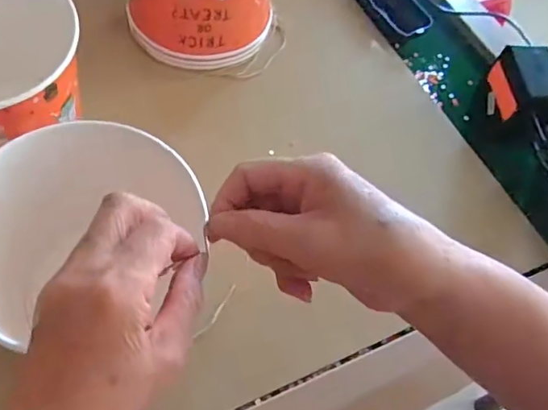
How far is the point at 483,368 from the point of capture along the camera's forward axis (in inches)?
12.25

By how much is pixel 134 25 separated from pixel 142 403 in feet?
1.46

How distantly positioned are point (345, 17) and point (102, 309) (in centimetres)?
53.9

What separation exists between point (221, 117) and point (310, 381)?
0.35m

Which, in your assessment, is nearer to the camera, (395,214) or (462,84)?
(395,214)

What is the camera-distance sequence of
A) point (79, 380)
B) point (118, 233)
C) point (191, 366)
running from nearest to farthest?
point (79, 380) < point (118, 233) < point (191, 366)

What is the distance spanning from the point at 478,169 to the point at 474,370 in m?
0.29

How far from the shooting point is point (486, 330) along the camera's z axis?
0.29 meters

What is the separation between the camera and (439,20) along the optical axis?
25.69 inches

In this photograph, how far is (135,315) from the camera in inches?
8.99

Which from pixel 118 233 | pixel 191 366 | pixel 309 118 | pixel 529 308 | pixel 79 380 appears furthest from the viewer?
pixel 309 118

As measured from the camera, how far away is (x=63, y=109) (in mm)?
416

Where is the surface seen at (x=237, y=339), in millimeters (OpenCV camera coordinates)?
(-37, 128, 488)

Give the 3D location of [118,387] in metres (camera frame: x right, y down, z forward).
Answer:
(-0.070, 0.082, 0.224)

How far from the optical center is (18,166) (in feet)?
1.12

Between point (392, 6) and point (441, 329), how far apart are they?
48.0cm

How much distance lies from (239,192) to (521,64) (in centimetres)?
39.0

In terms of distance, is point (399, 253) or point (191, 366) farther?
point (191, 366)

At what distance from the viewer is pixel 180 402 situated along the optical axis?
46.8 centimetres

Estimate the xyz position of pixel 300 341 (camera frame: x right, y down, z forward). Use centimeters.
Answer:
(2.2, 12.8, 48.3)

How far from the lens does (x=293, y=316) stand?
48.5 cm

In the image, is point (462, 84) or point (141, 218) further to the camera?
point (462, 84)

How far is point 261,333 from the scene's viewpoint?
1.598 ft
